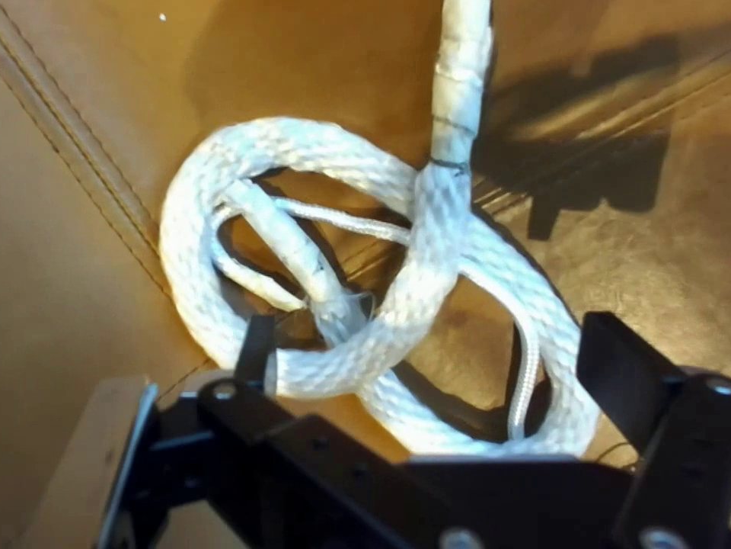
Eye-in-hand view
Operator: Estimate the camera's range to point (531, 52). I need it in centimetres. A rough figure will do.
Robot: roughly 18 cm
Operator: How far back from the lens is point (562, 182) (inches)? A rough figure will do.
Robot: roughly 8 in
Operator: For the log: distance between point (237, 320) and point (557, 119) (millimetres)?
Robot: roughly 133 mm
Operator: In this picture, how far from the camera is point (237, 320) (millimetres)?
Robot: roughly 210 mm
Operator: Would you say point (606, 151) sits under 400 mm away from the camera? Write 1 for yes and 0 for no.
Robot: 1
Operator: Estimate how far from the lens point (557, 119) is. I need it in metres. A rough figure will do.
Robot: roughly 0.19 m
